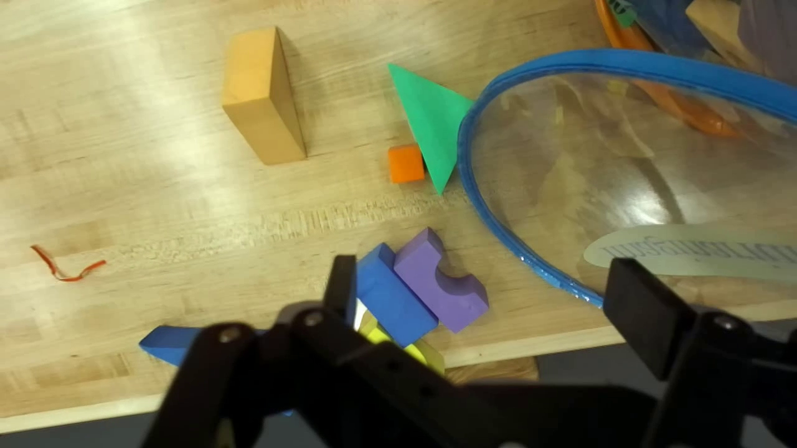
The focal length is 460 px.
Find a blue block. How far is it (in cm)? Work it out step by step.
Pixel: (398, 302)
Opposite edges: (364, 257), (417, 339)
Span in the image = √((417 - 364)² + (339 - 257)²) = 98 px
Real span ≈ 8.1 cm
Distance = focal length · real span / span in the image = 460 · 8.1 / 98 = 38.0 cm
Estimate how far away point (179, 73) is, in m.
0.368
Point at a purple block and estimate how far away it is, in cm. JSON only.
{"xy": [436, 289], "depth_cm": 36.0}
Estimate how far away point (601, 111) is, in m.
0.349
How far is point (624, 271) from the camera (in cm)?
14.8
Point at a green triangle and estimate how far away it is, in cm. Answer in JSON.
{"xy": [433, 122], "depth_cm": 32.7}
